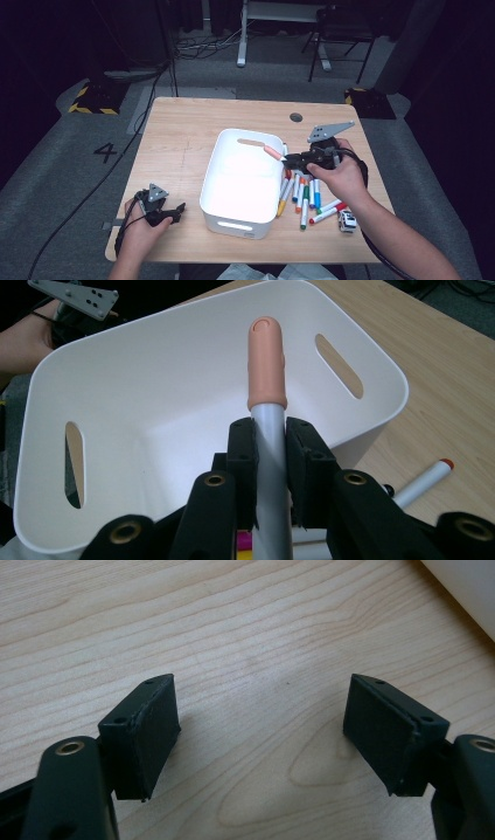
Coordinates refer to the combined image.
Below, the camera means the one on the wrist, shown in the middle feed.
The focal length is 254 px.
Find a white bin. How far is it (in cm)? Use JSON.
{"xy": [37, 397], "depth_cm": 20.7}
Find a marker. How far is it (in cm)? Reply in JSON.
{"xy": [266, 391], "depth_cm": 10.7}
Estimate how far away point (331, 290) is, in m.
0.47
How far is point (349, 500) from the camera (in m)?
0.06
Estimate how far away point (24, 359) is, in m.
0.33
